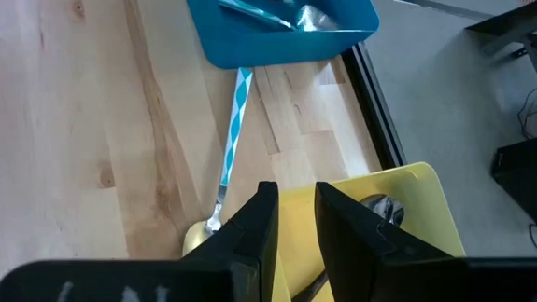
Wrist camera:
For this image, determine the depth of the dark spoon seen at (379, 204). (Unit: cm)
28.4 cm
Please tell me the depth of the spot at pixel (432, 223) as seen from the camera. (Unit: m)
0.287 m
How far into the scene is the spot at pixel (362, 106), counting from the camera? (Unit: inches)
14.2 in
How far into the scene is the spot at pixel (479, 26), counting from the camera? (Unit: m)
2.379 m
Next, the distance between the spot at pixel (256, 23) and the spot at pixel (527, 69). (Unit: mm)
3379 mm
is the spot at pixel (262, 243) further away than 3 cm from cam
Yep
